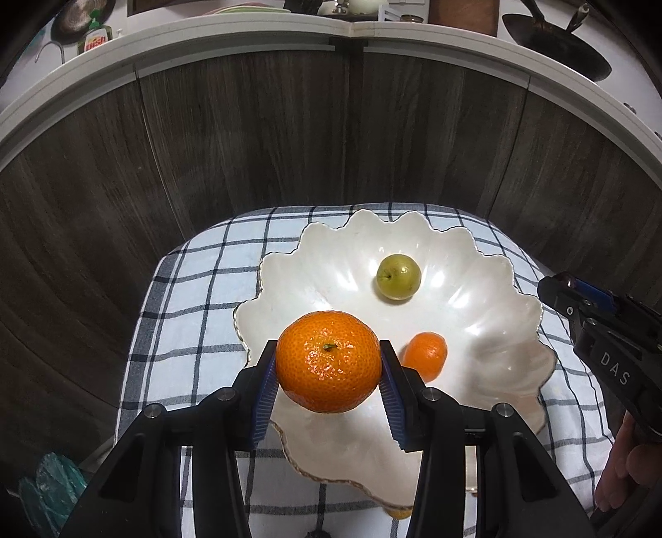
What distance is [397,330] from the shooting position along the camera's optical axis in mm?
251

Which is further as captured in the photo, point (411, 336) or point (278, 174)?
point (278, 174)

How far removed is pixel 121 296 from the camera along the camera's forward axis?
0.34 metres

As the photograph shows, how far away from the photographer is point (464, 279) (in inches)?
10.40

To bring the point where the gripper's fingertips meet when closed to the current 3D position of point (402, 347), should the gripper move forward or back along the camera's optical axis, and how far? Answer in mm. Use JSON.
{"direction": "forward", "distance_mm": 108}

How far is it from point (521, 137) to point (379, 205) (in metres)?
0.30

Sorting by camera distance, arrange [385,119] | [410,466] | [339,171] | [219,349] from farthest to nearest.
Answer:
[339,171] > [385,119] > [219,349] > [410,466]

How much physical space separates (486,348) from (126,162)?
0.52m

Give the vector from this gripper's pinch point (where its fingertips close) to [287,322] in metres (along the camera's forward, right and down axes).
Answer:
(0.106, -0.038, 0.004)

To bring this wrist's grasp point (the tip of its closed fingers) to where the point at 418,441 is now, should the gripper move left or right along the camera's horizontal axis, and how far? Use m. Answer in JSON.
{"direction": "right", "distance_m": 0.027}

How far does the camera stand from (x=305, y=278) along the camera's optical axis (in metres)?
0.26

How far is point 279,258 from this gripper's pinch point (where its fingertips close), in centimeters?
13.0

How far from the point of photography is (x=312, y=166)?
0.55 m

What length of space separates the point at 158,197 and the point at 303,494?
0.43 m

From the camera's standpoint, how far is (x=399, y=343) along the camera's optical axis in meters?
0.24

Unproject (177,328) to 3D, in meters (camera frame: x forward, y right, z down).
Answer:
(0.248, -0.170, 0.053)

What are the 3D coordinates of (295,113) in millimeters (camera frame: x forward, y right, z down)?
(426, -64, -336)

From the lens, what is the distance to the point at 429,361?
0.619ft

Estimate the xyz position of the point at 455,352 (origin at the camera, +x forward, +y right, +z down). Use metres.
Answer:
(0.230, 0.132, 0.074)

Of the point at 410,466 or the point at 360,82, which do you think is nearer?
the point at 410,466

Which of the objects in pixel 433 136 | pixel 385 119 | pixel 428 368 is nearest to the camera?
pixel 428 368

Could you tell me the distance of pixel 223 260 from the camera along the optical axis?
12.51 inches

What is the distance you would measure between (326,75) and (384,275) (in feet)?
1.53

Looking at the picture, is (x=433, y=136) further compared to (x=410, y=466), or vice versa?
(x=433, y=136)

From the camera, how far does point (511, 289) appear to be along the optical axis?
221 millimetres

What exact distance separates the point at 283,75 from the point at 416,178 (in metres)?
0.36

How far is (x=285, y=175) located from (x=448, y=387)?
1.614 ft
